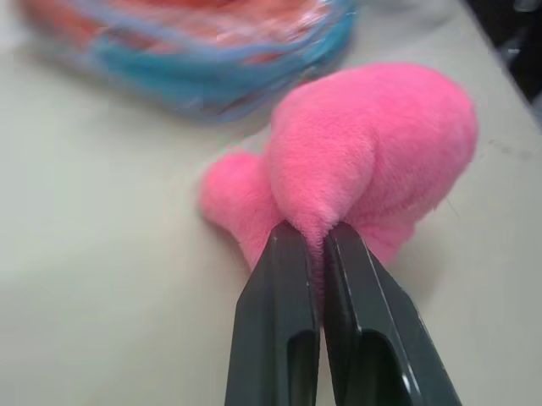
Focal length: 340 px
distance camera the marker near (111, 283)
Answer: I can't answer that: there isn't a marker in the photo.
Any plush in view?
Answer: yes
